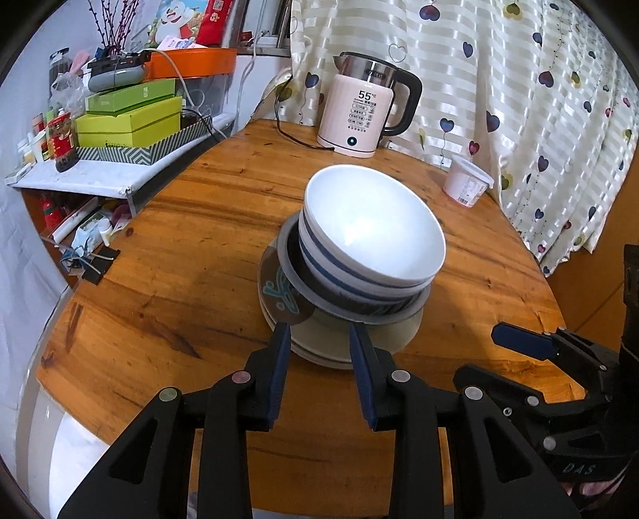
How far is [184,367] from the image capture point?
15.9cm

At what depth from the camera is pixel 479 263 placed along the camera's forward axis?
1.117ft

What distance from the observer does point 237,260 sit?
0.795 ft

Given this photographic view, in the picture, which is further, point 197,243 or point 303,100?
point 303,100

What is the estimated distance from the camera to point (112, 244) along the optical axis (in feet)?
0.70

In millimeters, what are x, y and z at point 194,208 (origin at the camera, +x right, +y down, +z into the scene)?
(-160, -77, 283)

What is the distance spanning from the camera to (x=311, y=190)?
6.32 inches

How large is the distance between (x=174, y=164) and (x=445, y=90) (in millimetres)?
732

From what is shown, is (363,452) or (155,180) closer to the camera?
(363,452)

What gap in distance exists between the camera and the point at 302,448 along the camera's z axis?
0.14 meters

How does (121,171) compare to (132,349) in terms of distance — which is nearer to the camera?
(132,349)

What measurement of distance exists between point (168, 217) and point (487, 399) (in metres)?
0.34

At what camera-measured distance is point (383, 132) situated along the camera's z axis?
0.51 m

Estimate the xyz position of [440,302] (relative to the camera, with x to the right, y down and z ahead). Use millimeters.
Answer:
(146, 41, 264)

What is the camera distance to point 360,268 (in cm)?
13.5

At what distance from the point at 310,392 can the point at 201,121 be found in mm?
563

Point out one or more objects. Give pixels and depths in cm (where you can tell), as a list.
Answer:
- round wooden table (191, 255): 23.3 cm
- heart-print curtain (519, 80)
- pink kettle (359, 116): 44.0 cm
- white bowl (371, 223): 21.1 cm
- grey bowl (359, 311): 15.4 cm
- white tub (465, 182): 44.4 cm

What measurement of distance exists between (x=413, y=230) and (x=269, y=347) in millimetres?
154
